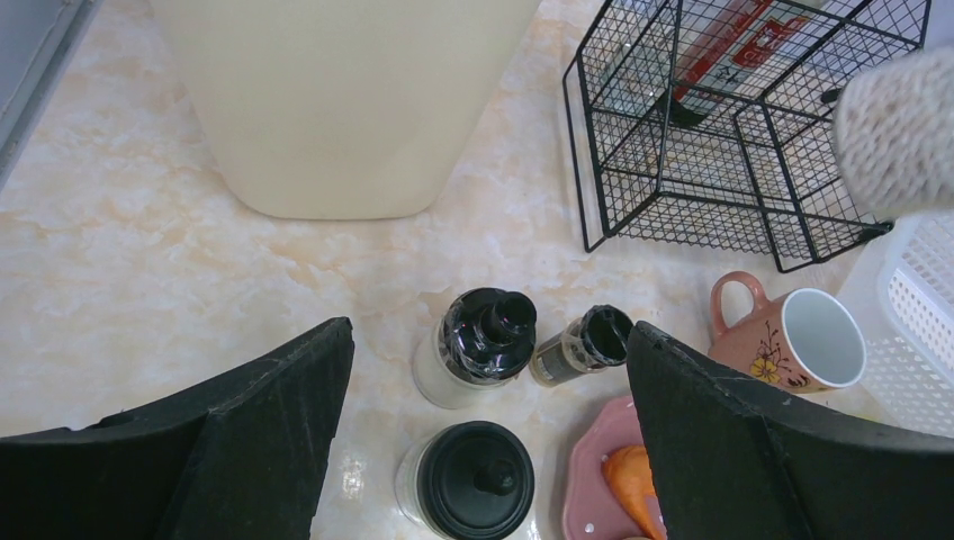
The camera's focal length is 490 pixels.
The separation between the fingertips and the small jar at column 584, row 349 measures 18.6 centimetres.
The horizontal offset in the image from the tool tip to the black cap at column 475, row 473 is 0.5 centimetres left.
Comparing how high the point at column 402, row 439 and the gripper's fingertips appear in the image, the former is lower.
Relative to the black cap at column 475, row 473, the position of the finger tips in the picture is higher.
